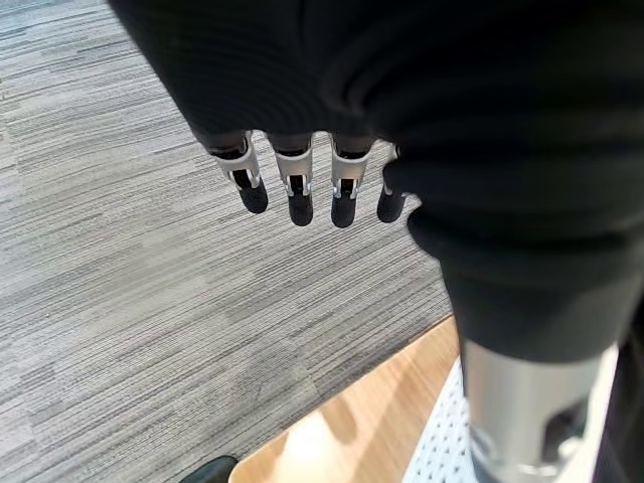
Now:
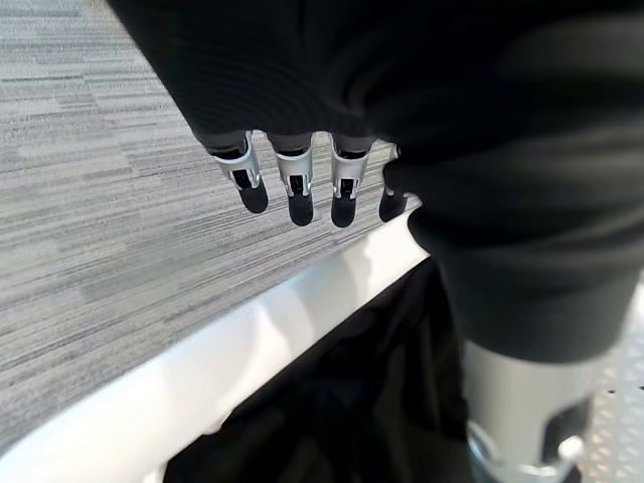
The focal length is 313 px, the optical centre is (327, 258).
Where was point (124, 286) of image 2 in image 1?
[254, 309]
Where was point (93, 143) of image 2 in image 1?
[220, 191]
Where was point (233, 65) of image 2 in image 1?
on the gripper
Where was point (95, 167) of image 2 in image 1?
[224, 211]
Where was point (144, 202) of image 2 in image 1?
[262, 235]
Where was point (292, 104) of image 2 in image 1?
on the gripper
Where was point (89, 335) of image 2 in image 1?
[232, 353]
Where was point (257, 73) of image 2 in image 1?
on the gripper
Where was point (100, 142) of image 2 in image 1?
[225, 190]
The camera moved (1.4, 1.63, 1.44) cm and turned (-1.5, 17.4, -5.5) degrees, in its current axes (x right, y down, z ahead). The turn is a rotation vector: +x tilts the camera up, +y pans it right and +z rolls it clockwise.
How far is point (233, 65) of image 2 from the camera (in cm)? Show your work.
Same point in image 1: it moves with the camera, so can't triangulate
Depth ~ 6.3 cm
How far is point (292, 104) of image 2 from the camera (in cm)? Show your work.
Same point in image 1: it moves with the camera, so can't triangulate
Depth ~ 7.0 cm
